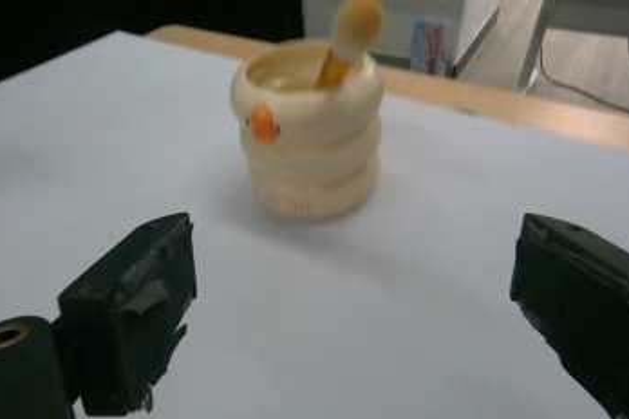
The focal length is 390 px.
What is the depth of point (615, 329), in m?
0.07
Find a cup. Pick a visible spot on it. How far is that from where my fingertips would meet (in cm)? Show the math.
Where the fingertips would meet: pixel (346, 239), depth ≈ 11.2 cm
Cup: pixel (308, 127), depth ≈ 23.0 cm
Ahead = object depth - fingertip depth = 23.0 - 11.2 = 11.8 cm
Right of the fingertips ≈ -1.3 cm
Down from the fingertips ≈ -5.9 cm
Distance = √(ahead² + right² + down²) = √(11.8² + (-1.3)² + (-5.9)²) = 13.3 cm
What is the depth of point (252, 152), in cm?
26.6
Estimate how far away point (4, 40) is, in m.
0.96
